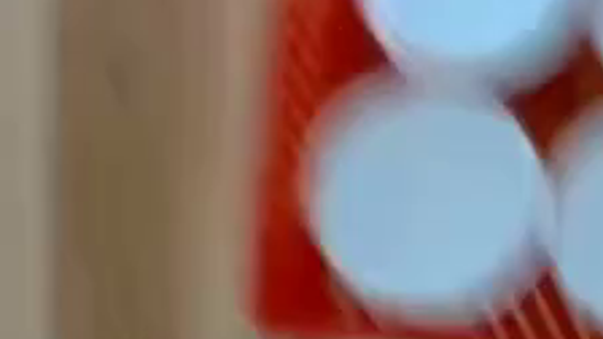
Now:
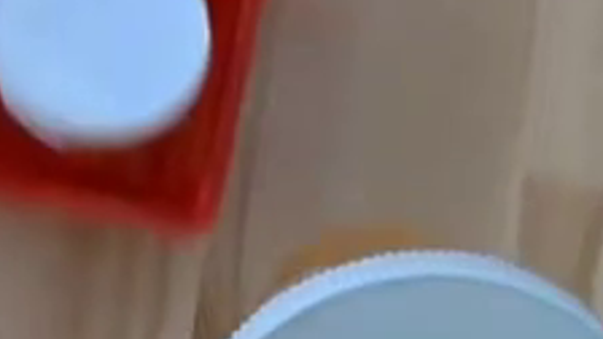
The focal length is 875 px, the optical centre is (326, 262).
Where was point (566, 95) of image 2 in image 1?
out of view
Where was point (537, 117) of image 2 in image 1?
out of view
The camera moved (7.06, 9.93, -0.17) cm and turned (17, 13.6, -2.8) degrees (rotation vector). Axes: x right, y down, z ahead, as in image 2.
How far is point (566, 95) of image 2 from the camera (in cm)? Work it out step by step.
In image 1: out of view, so can't triangulate
Depth: about 27.6 cm
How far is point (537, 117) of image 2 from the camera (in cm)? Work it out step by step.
In image 1: out of view, so can't triangulate
Depth: about 27.3 cm
